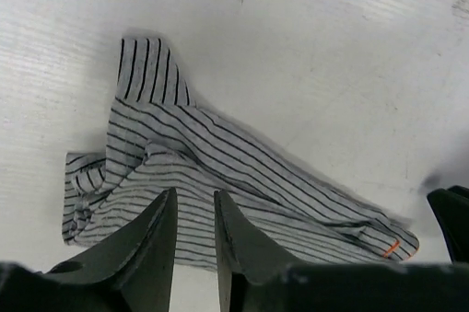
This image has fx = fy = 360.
Prompt: If we only count the gripper's forward direction, how far is the striped cloth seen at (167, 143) from the fingertips in centimeters? Leave out the unit.
Response: 6.3

Prompt: What's the sideways correction so the jaws line up with the striped cloth in centimeters?
Response: left 2.1

